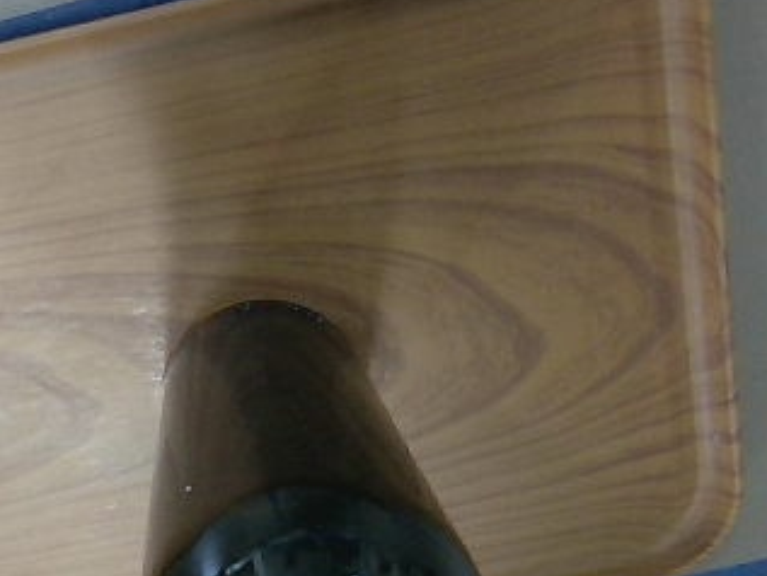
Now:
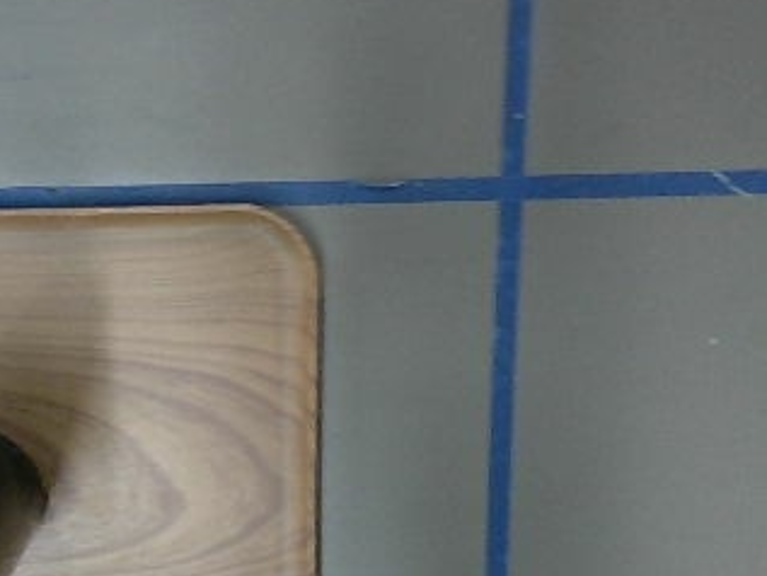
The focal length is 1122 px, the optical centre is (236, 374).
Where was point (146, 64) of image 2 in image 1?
out of view
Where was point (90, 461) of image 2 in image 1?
[412, 311]
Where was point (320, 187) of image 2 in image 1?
out of view
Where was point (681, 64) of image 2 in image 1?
out of view
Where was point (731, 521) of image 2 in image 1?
out of view
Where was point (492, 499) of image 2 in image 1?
out of view
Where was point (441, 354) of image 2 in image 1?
out of view
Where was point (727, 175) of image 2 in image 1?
out of view
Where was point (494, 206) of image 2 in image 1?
out of view
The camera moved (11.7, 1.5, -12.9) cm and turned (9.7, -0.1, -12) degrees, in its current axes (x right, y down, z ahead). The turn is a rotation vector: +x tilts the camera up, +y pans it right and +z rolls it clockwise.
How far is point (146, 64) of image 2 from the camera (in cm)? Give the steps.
Match in image 1: out of view, so can't triangulate
Depth by eye ≈ 46.0 cm
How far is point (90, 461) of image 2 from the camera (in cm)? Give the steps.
Match in image 1: (412, 311)
Lens distortion: small
Without the rotation = (412, 311) rotated by (-9.7, 0.1, 12) degrees = (405, 539)
Parallax in x = 405 - 90 = 315 px
Pixels from centre = 405 - 236 = 169 px
Depth = (focal length · move right - pixels from centre · move ahead) / parallax = (1122 · 11.7 - 169 · (-12.9)) / 315 = (13127.4 - (-2180.1)) / 315 = 15307.5 / 315 = 48.6 cm
